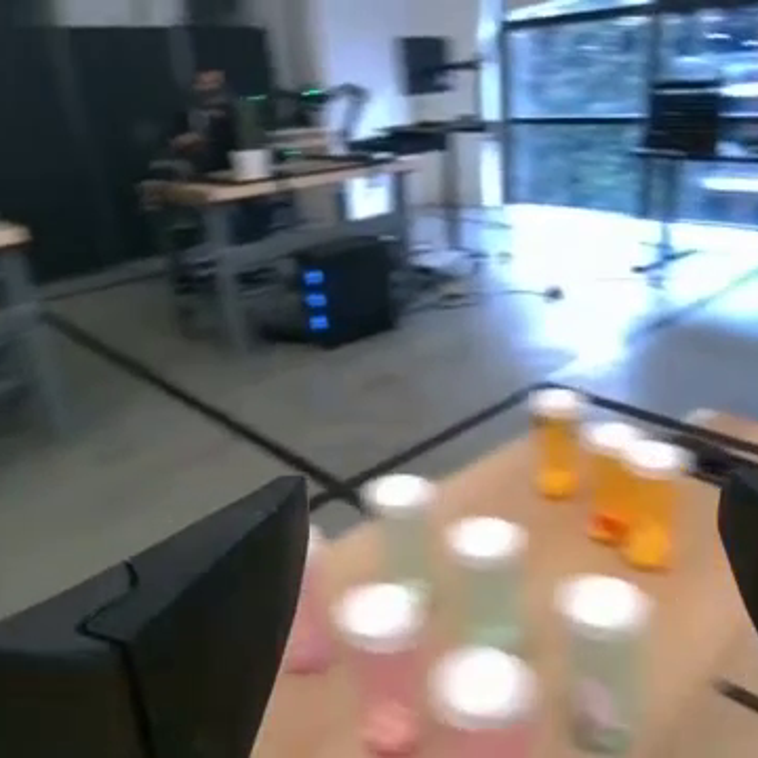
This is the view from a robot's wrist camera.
How much further along its pointing direction must the tool tip go to reach the level of the bottles located at (485, 569)? Reply in plain English.
=> 0.126 m along the approach axis.
in my own camera frame should I move up or down so I'm pointing straight at the bottles located at (485, 569)
Reply in plain English.
=> Down, in the camera frame.
